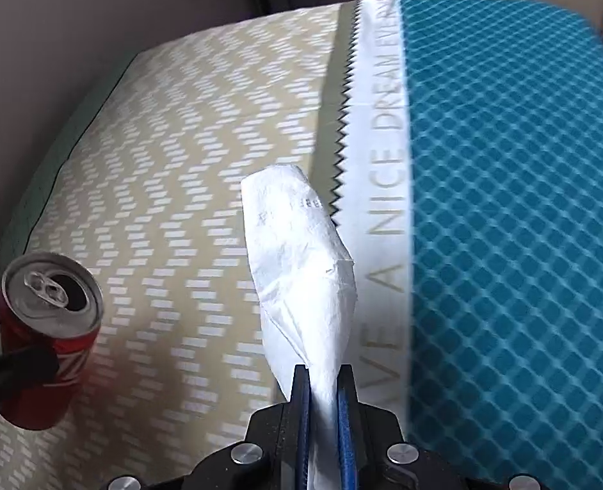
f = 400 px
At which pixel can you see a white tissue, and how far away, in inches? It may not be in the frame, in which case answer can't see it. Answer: [306, 277], 5.0 in
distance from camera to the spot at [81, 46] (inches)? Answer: 20.2 in
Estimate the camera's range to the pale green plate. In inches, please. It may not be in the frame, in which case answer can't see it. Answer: can't see it
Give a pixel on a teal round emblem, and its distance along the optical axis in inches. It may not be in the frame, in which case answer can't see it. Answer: can't see it
